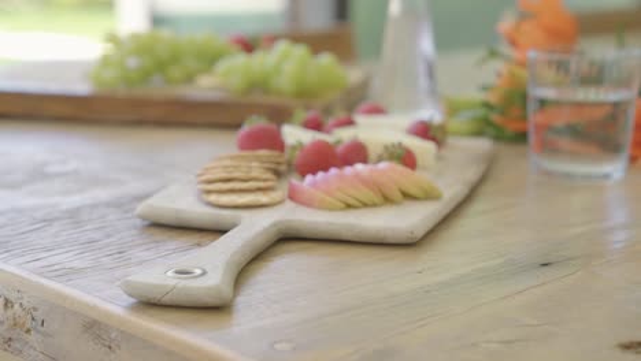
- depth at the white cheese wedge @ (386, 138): 130 centimeters.
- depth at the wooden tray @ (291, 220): 111 centimeters.
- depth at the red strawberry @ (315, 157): 124 centimeters.
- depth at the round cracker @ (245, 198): 115 centimeters.
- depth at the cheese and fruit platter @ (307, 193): 116 centimeters.
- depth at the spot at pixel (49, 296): 100 centimeters.
